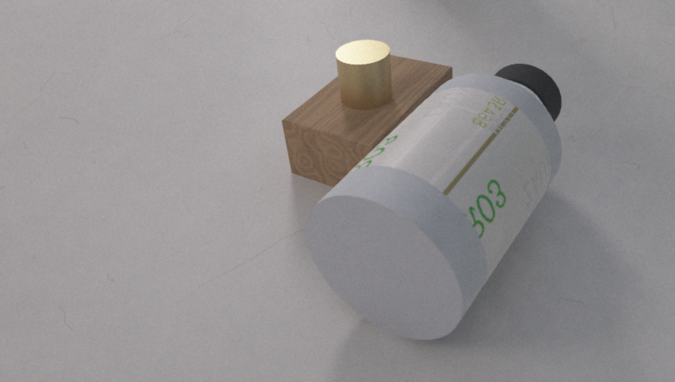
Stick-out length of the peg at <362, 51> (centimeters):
2.1
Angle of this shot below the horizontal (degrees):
38
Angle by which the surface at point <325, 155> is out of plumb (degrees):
0
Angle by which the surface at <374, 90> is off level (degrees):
90
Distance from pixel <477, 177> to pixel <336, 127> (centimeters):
8.0
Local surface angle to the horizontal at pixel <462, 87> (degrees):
13
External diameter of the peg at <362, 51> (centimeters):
2.2
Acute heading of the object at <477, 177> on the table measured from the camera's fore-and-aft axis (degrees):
40
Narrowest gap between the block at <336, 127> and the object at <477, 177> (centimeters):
0.9
